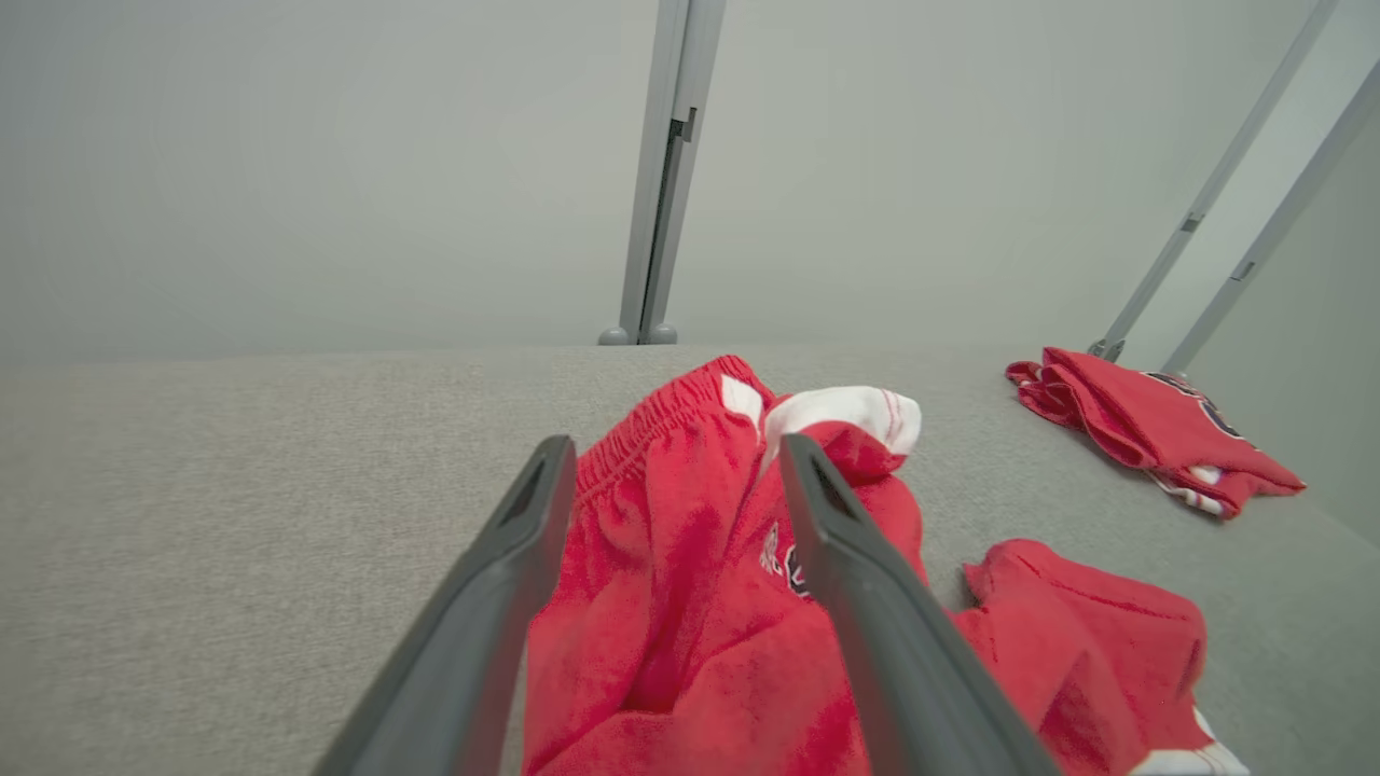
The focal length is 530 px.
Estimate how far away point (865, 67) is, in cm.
61.4
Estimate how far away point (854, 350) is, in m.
0.47
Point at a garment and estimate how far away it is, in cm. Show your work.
Position in the image: (1147, 416)
Edge pixels: (1044, 356), (1271, 494)
Apparent span = sqrt((1271 - 1044)^2 + (494 - 356)^2) = 266 px
Physical span: about 19.6 cm
Depth = focal length * physical span / apparent span = 530 * 19.6 / 266 = 39.1 cm
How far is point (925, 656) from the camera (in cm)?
6.3
